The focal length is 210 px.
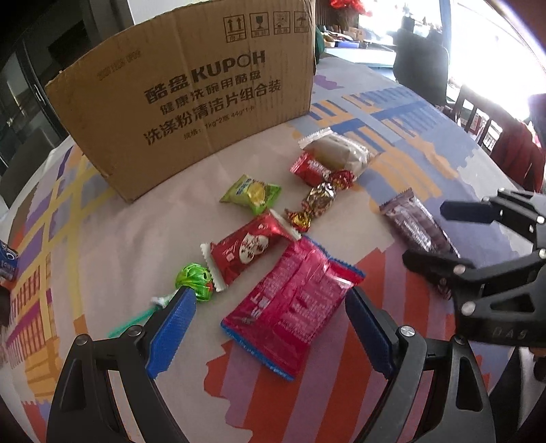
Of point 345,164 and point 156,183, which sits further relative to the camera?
point 156,183

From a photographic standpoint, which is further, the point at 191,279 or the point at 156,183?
the point at 156,183

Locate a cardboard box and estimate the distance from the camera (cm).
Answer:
(191,99), 13.5 cm

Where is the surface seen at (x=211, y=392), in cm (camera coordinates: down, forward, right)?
(10.4, 10.3, -3.8)

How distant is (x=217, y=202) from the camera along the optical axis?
6.66 inches

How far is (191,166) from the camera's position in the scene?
0.632ft

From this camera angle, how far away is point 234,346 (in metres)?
0.118

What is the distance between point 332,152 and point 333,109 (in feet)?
0.397

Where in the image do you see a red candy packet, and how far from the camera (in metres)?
(246, 249), 0.128 metres

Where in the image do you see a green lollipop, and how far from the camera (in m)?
[195, 278], 0.119 m

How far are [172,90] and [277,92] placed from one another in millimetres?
103

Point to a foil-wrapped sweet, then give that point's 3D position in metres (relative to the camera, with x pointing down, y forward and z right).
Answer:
[317,201], at (-0.021, 0.144, 0.033)

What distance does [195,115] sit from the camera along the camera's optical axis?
0.149 metres

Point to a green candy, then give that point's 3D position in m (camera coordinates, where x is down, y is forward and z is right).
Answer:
[253, 194], at (-0.027, 0.152, -0.013)

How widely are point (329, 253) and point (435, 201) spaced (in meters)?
0.127

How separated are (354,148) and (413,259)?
3.86 inches

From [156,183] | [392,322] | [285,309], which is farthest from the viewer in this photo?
[156,183]

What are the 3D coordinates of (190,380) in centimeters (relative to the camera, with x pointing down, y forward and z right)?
(9.9, 10.6, -5.3)

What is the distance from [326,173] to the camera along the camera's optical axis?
0.157 metres

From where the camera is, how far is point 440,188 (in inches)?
6.39

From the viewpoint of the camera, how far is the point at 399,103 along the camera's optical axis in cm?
24.3

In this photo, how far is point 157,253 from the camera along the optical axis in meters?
0.151

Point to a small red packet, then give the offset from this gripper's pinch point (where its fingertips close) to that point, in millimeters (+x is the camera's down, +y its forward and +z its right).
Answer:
(311, 167), offset (-86, 28, 32)
